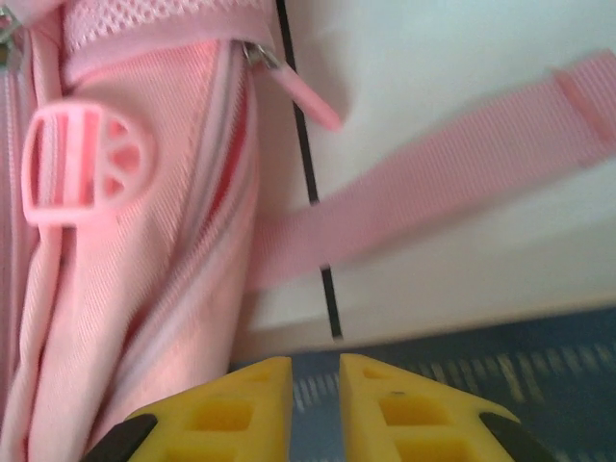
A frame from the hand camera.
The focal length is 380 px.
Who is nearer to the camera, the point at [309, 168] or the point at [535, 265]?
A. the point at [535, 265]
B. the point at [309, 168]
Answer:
A
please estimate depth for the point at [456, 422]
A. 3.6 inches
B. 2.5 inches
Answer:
B
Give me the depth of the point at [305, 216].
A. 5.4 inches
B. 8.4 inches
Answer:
A
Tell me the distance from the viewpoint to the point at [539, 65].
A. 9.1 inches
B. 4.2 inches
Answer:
B
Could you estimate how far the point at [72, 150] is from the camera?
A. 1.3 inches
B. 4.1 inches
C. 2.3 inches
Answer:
B
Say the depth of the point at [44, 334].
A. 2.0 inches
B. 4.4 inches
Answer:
B
